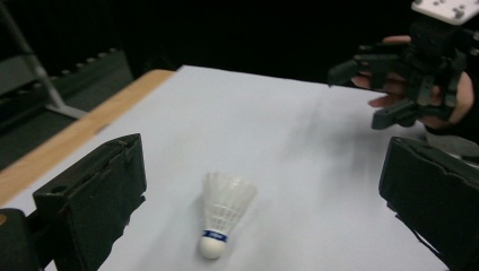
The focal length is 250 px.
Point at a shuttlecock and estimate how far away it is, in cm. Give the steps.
Pixel: (221, 213)
Edge pixels: (199, 248), (235, 177)
Size in the image = √((235 − 199)² + (248 − 177)²) = 80 px
True size ≈ 7.7 cm
Distance from the camera = focal length × true size / size in the image = 250 × 7.7 / 80 = 24.1 cm
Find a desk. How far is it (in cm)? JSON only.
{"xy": [282, 123], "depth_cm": 41.1}
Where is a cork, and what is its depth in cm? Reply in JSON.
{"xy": [211, 246], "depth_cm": 23.3}
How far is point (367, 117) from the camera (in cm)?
41.3
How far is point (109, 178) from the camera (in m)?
0.070
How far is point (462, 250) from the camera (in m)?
0.062
